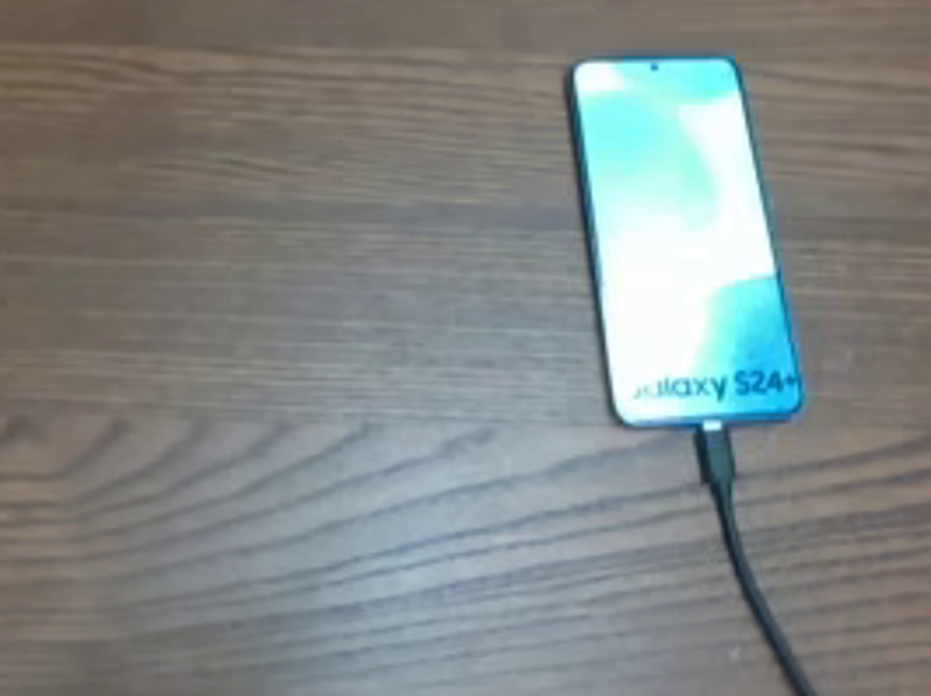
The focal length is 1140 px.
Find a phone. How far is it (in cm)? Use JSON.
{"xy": [698, 327], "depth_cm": 45.1}
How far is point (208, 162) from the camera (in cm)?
47.5
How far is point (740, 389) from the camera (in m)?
0.441
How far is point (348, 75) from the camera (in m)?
0.494
